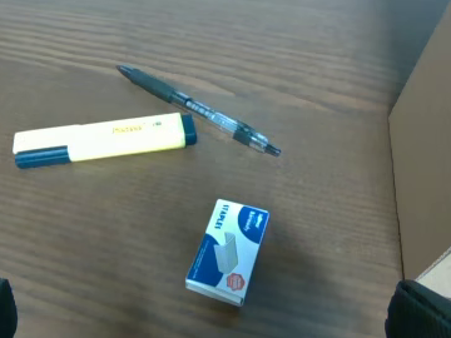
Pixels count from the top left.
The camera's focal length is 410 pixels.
Q: The pen at column 243, row 133 — depth, in millimetres? Answer in JSON.
A: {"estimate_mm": 279}
Q: Which side of the fingers is the pen at column 243, row 133 on, and how far over, in millimetres? Answer in JSON. Use signs: + is right.
A: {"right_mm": 31}
Q: left or right of the gripper, the highlighter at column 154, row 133? Answer in JSON.
A: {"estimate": "left"}
Q: how far is the highlighter in front of gripper along the direction its pointing
(Unit: millimetres) Answer in JSON.
A: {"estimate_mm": 176}
